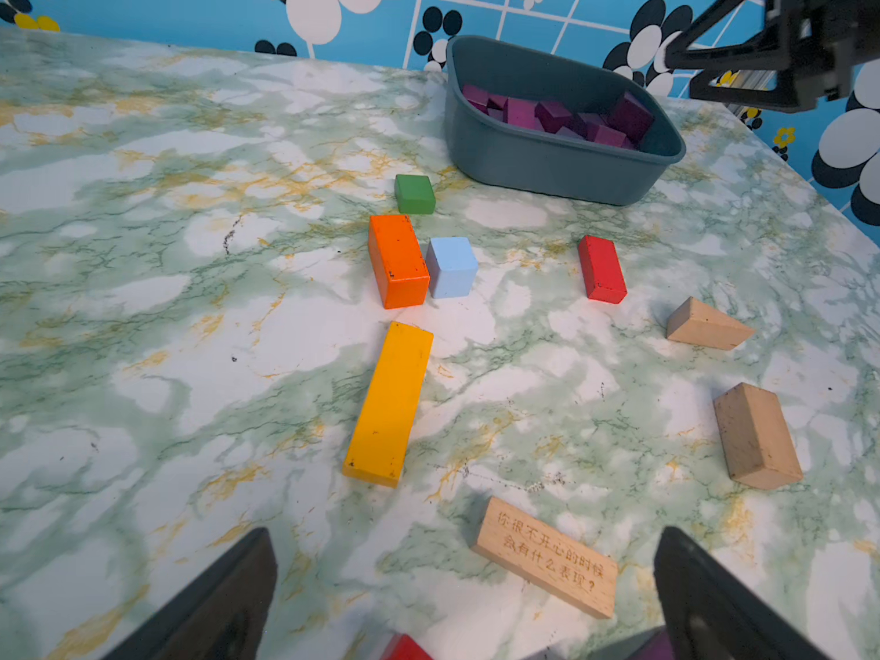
How long is the tan engraved wooden block at (525, 545), measured along its longest visible side?
a. 0.074m b. 0.139m
a

please estimate depth for the tan engraved wooden block at (525, 545)
a. 0.105m b. 0.751m c. 0.390m d. 0.202m
d

What distance separates the purple rectangular bar at (579, 124) from the camera?
a. 0.251m b. 0.818m c. 0.453m
c

